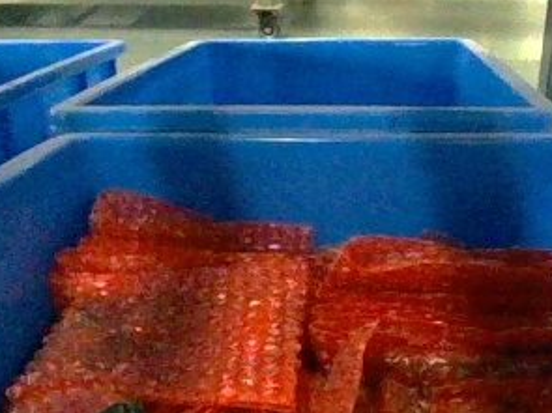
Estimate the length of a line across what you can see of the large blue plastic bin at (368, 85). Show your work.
Physical size: about 34.8 cm
Endpoints: (101, 85), (528, 85)
Apparent size = 528 - 101 = 427 px
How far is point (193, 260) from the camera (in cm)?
44.2
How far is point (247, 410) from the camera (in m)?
0.344
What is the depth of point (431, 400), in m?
0.381
